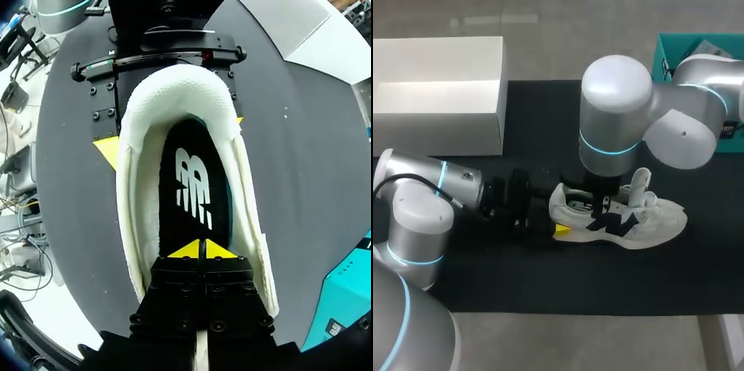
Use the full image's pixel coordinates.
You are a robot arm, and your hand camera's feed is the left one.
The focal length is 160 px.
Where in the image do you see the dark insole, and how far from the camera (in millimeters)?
[193, 189], 114 millimeters

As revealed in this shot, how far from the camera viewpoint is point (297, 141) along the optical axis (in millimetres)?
180

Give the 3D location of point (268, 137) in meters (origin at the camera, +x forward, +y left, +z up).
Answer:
(0.175, -0.100, 0.059)

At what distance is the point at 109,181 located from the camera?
159 millimetres

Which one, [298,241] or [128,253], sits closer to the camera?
[128,253]

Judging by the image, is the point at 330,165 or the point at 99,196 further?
the point at 330,165

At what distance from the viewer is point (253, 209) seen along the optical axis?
0.078m

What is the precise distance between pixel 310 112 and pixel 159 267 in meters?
0.286

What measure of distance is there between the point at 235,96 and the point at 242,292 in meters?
0.137

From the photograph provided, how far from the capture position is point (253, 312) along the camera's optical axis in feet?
0.163

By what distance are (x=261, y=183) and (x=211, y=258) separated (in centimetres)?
12.1

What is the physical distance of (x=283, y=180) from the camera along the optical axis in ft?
0.578

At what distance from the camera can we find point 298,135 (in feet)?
0.591

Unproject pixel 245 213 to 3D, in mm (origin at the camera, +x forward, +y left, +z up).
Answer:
(80, -31, -15)

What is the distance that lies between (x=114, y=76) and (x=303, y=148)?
23.9 centimetres

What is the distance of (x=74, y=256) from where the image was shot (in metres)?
0.154

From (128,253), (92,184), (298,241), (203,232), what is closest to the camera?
(128,253)

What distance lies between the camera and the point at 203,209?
11.3 cm
